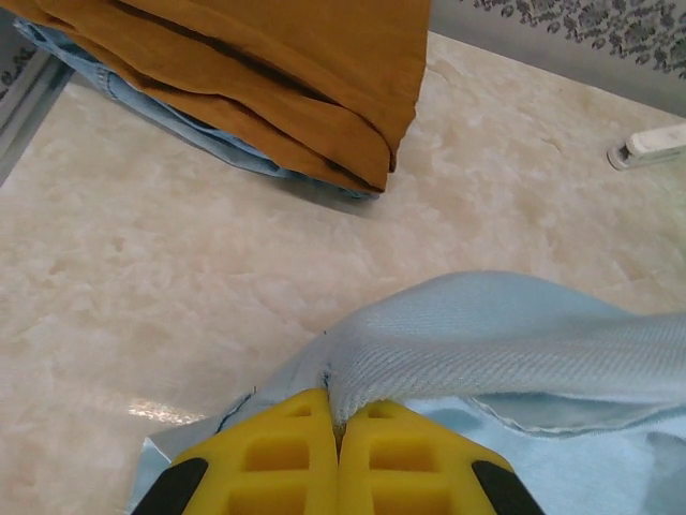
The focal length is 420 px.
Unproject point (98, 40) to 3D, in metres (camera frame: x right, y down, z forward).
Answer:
(-0.184, -0.171, 0.322)

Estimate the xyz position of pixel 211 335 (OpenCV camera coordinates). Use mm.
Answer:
(-101, 60, 342)

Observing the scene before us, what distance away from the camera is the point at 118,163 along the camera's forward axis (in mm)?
381

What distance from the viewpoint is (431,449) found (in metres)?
0.069

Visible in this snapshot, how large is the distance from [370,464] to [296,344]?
289 millimetres

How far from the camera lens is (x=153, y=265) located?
0.354 meters

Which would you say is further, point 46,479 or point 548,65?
point 548,65

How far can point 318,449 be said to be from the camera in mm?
67

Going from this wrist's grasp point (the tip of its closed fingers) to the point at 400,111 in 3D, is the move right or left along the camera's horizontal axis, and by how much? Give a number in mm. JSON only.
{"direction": "right", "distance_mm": 55}

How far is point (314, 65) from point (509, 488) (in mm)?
339

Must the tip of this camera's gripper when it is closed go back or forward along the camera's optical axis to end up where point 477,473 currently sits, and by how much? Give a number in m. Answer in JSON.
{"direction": "back", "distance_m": 0.033}

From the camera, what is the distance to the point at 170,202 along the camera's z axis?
37.7 cm

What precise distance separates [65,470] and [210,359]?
0.120m

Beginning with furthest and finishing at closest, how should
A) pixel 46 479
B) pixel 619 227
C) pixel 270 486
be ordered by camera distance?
pixel 619 227 → pixel 46 479 → pixel 270 486

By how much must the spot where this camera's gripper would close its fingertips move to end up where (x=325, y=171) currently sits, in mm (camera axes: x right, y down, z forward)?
(-9, -108, 252)

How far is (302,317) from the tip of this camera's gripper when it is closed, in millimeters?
269

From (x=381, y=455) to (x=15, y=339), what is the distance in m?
0.350

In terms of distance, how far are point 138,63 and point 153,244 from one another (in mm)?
144

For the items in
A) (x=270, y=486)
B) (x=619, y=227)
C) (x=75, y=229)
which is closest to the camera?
(x=270, y=486)

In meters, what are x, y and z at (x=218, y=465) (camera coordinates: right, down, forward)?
(-0.018, 0.030, 0.062)

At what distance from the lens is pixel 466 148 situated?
0.461 m

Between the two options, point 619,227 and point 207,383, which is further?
point 619,227

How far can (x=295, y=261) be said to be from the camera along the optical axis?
1.240 ft

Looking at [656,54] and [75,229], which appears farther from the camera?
[656,54]

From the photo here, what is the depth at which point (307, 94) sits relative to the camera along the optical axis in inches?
13.50

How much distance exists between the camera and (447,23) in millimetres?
515

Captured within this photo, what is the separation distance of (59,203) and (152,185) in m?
0.077
